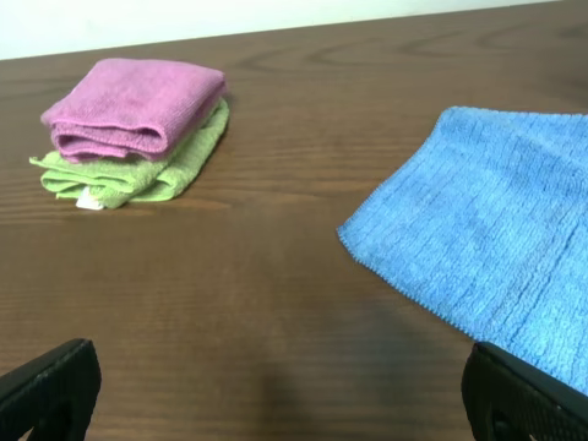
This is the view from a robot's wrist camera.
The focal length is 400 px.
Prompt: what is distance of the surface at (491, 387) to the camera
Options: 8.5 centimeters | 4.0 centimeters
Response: 8.5 centimeters

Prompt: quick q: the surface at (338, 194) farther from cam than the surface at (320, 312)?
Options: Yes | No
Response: Yes

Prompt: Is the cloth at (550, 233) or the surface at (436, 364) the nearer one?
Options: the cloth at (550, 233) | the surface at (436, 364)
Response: the surface at (436, 364)

